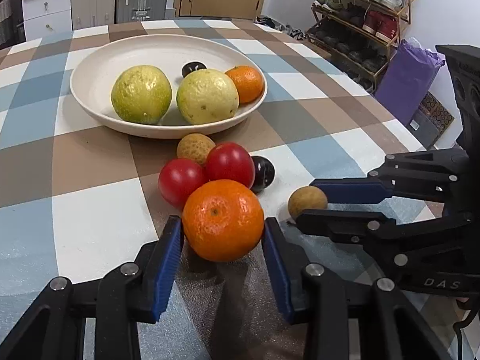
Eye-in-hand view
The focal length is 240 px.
If you measured straight from the purple bag at (410, 75) to the rough tan fruit at (306, 198) with a ruler, what would you get?
135.6 cm.
quick check: the purple bag or the rough tan fruit at (306, 198) closer to cam?
The rough tan fruit.
Would a 8 cm slot accommodate the large orange at (223, 216) widthwise? Return a boolean.
True
